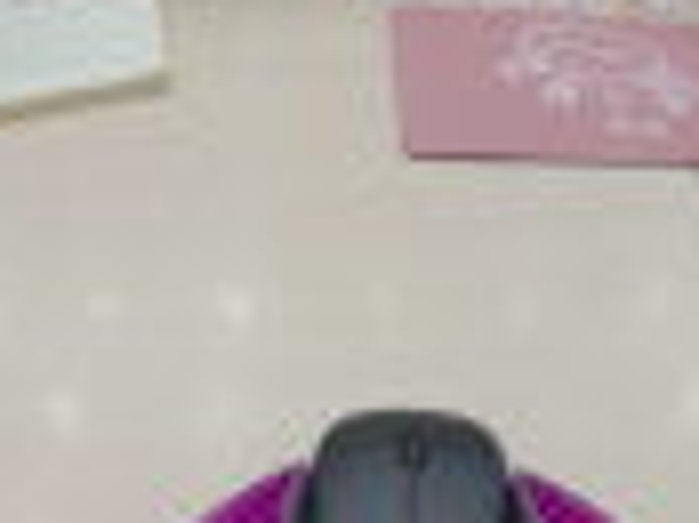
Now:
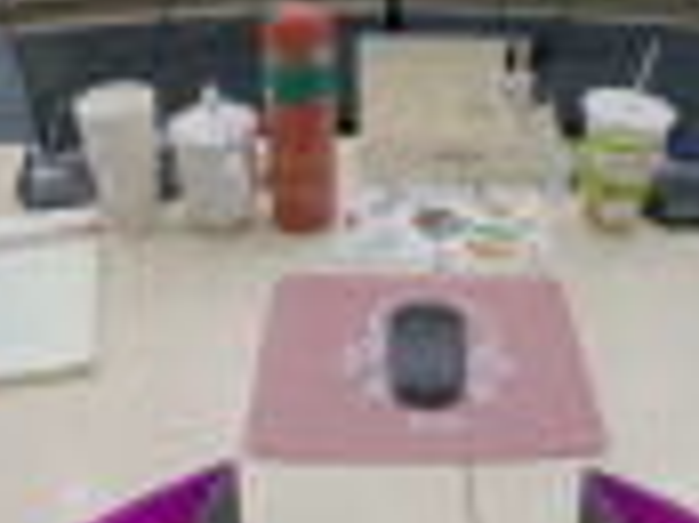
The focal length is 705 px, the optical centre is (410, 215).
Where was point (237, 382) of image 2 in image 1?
[369, 90]
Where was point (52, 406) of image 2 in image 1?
[108, 126]
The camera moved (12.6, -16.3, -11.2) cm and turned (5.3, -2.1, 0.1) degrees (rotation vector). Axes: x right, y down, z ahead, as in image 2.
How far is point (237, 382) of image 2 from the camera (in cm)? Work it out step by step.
In image 1: (369, 90)
Lens distortion: too large to triangulate
Depth ≈ 52.4 cm
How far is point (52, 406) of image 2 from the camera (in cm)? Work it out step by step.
In image 1: (108, 126)
Lens distortion: too large to triangulate
Depth ≈ 48.3 cm
